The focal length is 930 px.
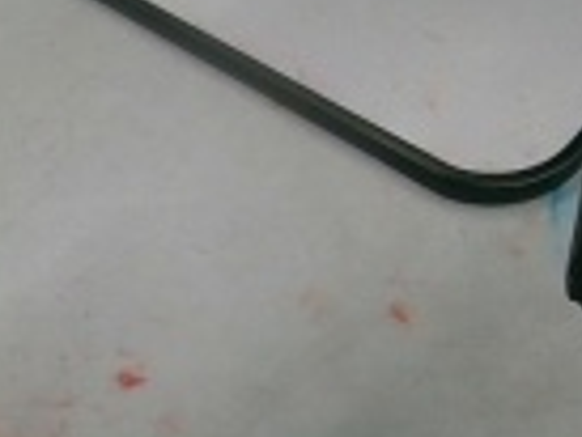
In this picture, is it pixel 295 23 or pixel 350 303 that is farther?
pixel 295 23

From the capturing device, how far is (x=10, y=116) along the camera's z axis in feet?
0.61

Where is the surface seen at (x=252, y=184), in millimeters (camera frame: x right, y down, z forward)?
(-7, -6, 173)

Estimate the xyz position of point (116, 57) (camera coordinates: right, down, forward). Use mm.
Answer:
(-38, -35, 195)

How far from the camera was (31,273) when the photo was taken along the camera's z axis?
0.16m

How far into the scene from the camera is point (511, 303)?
15.5 cm

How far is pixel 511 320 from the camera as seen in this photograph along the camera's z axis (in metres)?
0.15

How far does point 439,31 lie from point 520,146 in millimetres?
33

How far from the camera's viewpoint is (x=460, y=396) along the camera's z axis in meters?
0.15

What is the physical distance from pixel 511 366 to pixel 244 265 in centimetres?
4.8

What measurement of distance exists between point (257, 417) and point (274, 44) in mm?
81

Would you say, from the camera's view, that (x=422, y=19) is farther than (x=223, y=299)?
Yes

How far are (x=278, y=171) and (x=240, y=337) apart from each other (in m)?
0.04

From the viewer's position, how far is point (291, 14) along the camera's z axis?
0.20m

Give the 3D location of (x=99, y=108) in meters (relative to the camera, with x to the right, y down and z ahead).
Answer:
(-0.040, -0.023, 0.187)

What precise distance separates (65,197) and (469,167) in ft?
0.25

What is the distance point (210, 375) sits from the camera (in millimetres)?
150

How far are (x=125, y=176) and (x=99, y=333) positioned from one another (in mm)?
35

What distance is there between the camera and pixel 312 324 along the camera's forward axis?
15.5 centimetres

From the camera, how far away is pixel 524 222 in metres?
0.17
